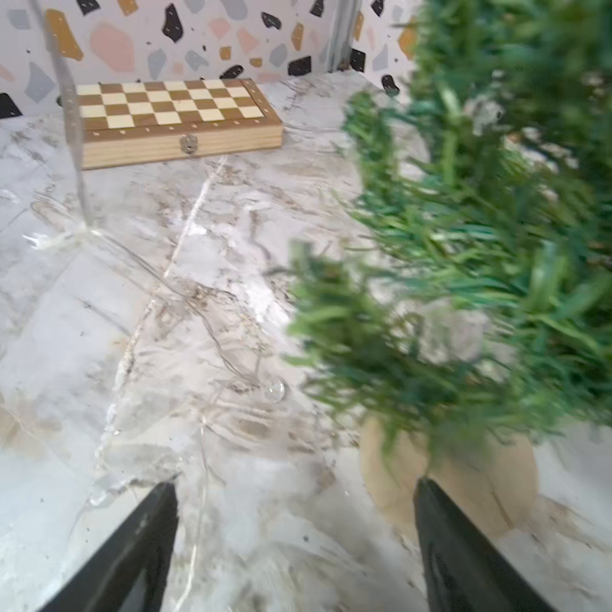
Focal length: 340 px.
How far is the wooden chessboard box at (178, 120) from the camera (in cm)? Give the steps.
Physical size ≈ 22.0 cm
Endpoints: (82, 127), (276, 113)
Size in the image = √((276 − 82)² + (127 − 113)²) = 195 px
Depth = focal length × physical size ÷ size in the image = 340 × 22.0 ÷ 195 = 38.4 cm
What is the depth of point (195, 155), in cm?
40.8
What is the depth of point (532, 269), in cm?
11.0
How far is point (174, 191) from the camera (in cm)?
37.1
